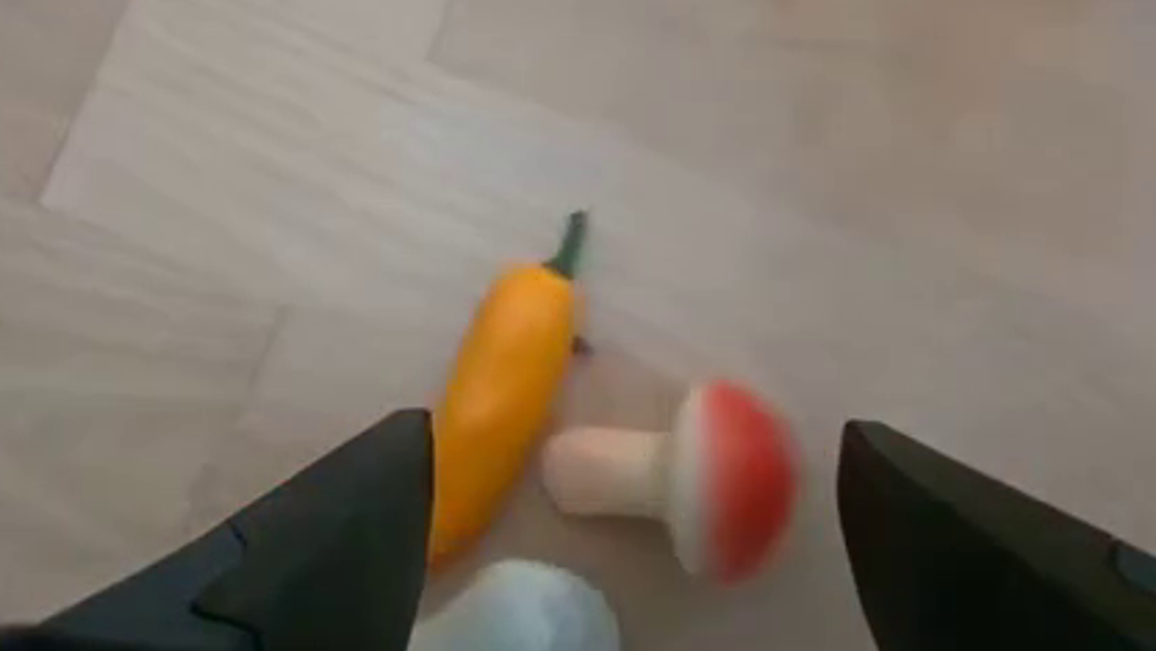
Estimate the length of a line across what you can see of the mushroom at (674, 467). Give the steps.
Actual span ≈ 2.2 cm
Edge pixels: (651, 516), (718, 379)
Span in pixels = √((718 - 651)² + (516 - 379)²) = 153 px
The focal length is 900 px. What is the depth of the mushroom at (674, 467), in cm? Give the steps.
Distance from the camera = focal length × actual span / span in pixels = 900 × 2.2 / 153 = 12.9 cm
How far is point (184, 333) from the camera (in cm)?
14.5
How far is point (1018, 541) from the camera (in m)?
0.074
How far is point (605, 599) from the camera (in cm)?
13.9
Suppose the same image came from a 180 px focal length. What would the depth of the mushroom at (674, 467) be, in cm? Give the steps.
Distance from the camera = focal length × actual span / span in pixels = 180 × 2.2 / 153 = 2.6 cm
